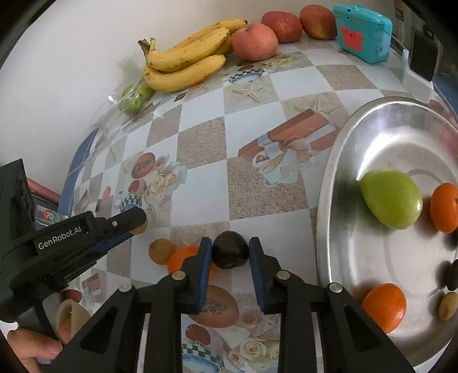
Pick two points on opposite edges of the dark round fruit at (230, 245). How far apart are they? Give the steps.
Real size ≈ 2.8 cm
Endpoints: (230, 230), (230, 268)
Size in pixels = 268 - 230 = 38 px
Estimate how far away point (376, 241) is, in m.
0.093
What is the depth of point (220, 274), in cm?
13.7
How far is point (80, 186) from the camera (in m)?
0.333
